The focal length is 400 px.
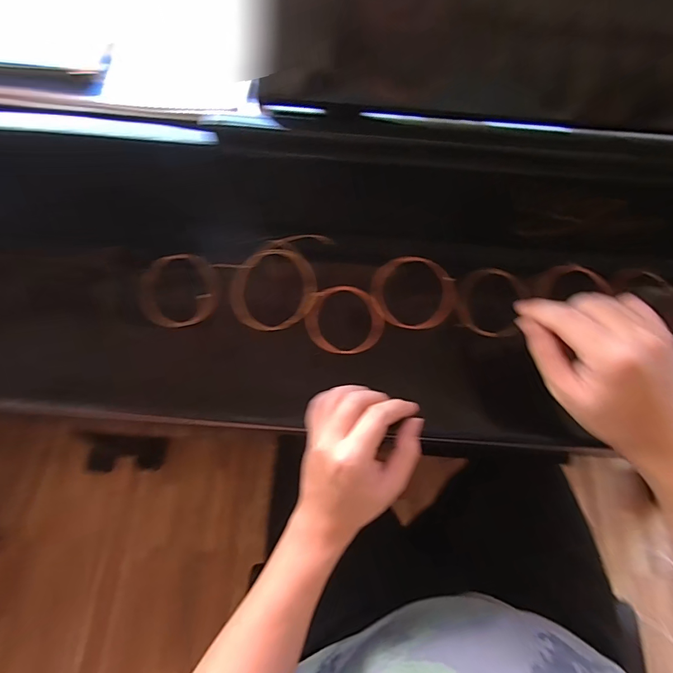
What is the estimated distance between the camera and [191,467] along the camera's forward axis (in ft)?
3.373

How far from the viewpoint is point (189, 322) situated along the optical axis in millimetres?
370

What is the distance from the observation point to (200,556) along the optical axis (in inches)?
38.54

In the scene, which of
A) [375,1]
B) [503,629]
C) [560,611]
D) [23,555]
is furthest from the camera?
[23,555]

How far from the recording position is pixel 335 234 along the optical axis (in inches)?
16.70

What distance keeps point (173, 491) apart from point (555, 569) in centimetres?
86.3

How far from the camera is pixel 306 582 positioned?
1.028 feet

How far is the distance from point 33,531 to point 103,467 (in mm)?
203

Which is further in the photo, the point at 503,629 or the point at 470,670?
the point at 503,629

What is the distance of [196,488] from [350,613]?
62.8 cm

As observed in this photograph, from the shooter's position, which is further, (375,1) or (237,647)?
(375,1)

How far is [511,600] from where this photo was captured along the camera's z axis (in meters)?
0.502

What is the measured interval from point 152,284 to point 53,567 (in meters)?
0.949

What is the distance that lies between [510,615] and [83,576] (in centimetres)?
98.0

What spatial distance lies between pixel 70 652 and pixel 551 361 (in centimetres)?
118.0

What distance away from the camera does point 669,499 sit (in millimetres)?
269

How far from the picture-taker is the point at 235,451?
1.041m

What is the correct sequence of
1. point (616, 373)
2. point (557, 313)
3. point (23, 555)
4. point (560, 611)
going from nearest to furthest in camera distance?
point (616, 373), point (557, 313), point (560, 611), point (23, 555)

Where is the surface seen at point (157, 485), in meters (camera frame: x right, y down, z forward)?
(-0.453, 0.377, 1.018)

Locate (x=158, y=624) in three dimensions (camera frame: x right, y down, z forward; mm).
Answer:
(-415, 672, 938)

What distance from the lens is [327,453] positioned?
302mm

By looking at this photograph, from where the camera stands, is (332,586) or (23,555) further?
(23,555)

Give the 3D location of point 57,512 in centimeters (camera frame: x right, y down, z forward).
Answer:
(-67.4, 42.5, 97.3)
